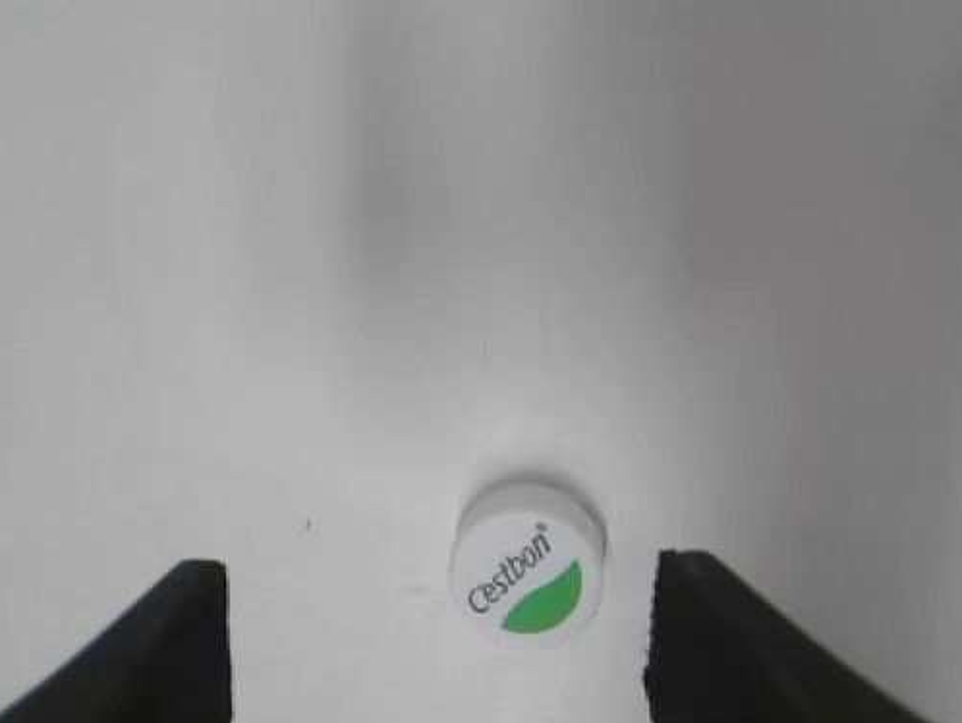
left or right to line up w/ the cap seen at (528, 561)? right
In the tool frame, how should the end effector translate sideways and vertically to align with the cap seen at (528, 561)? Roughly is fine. 0.02 m right, then 0.03 m down
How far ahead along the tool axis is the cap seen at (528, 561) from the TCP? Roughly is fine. around 0.06 m
